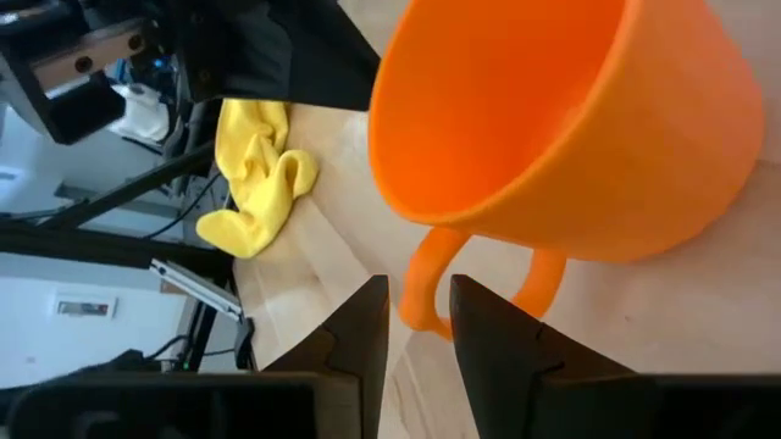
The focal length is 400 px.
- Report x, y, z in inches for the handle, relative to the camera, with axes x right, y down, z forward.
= (0.7, 0.3, 4.8)
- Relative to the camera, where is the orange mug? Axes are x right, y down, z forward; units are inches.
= (1.6, -0.4, 3.2)
